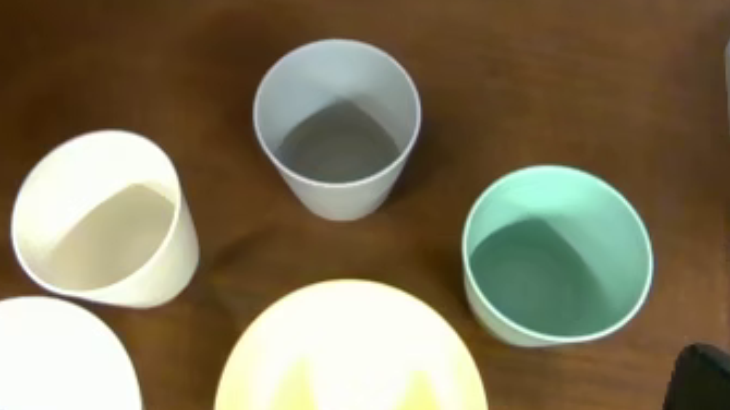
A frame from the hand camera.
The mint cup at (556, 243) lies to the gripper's right.
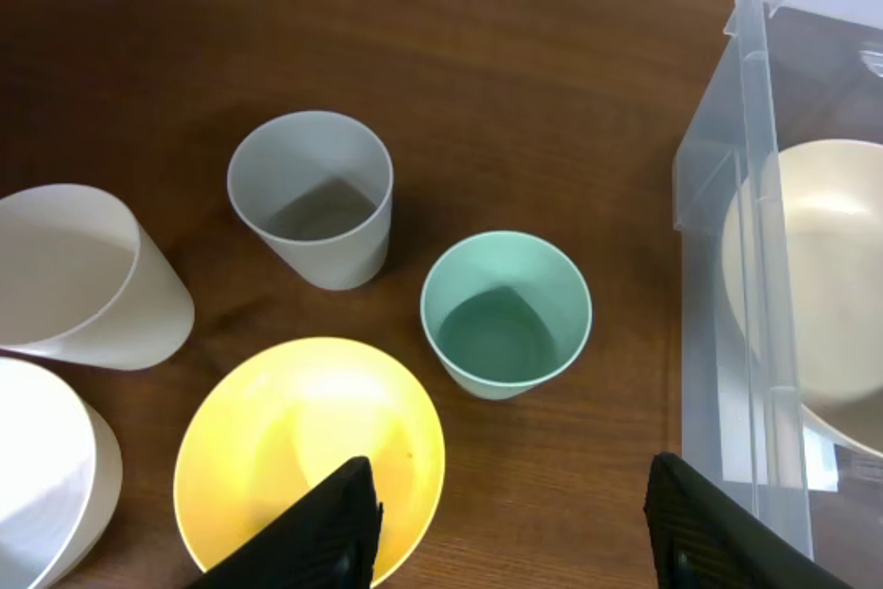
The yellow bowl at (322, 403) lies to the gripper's left.
